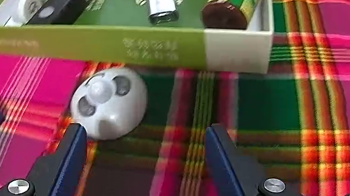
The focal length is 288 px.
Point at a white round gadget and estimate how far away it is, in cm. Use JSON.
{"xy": [108, 102], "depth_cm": 15.3}
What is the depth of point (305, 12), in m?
0.189
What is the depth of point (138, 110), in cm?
15.6
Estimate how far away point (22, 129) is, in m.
0.176
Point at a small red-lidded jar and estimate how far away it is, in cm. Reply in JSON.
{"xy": [232, 5], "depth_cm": 16.6}
